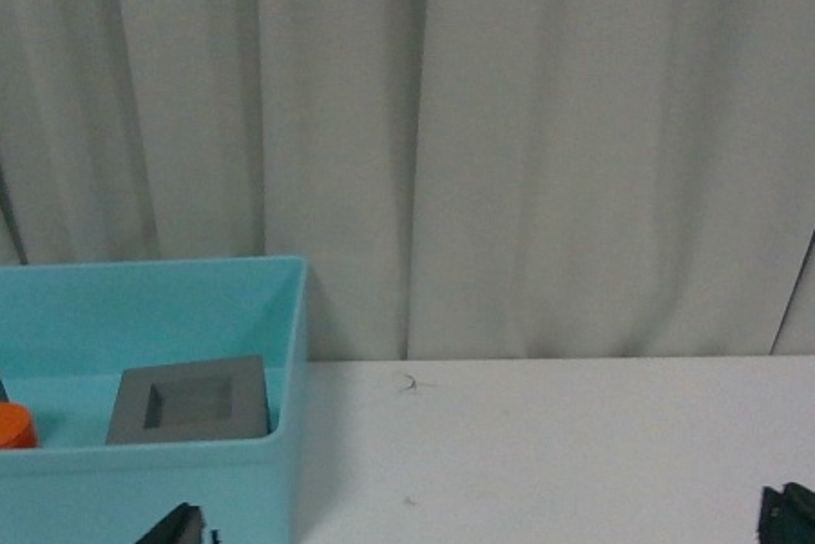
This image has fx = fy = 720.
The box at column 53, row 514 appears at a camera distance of 15in.
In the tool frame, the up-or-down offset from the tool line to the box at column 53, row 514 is 8in down.
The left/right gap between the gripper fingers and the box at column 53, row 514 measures 8in to the left.
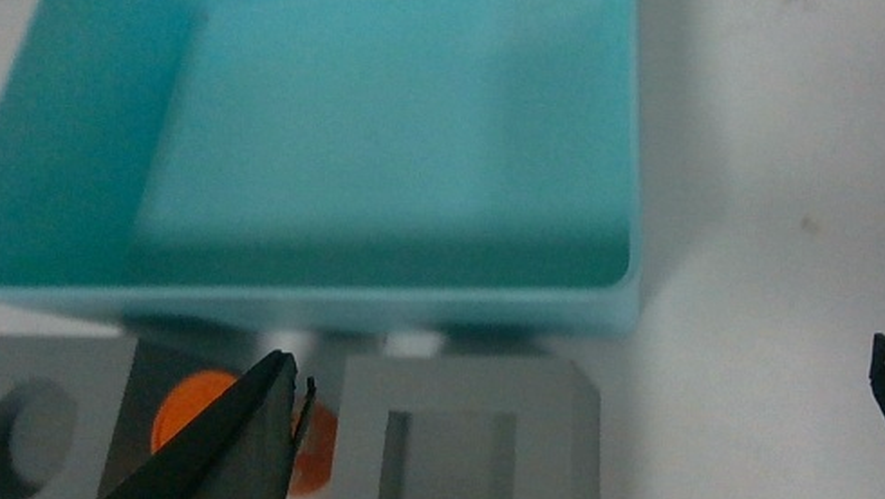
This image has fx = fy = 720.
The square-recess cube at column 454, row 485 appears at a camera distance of 10in.
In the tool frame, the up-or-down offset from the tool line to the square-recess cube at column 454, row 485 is 6in down.
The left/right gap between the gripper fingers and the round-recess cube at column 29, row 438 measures 9in to the left.
